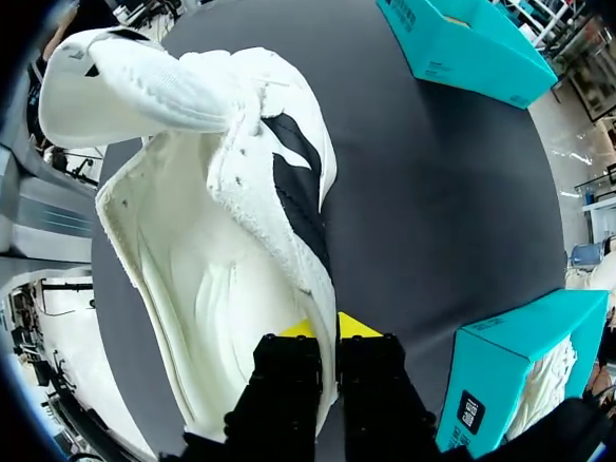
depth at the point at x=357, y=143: 27.1 centimeters
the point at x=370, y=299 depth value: 24.5 centimeters
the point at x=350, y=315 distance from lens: 24.4 centimeters
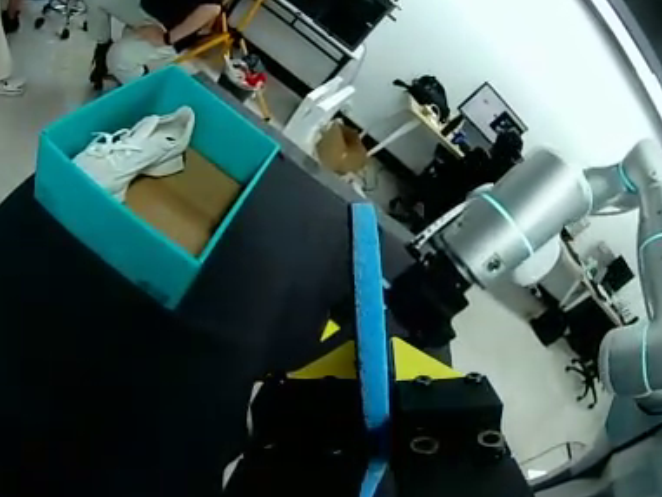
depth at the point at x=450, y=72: 269.0 centimeters
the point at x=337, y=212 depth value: 98.7 centimeters
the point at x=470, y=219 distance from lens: 40.9 centimeters
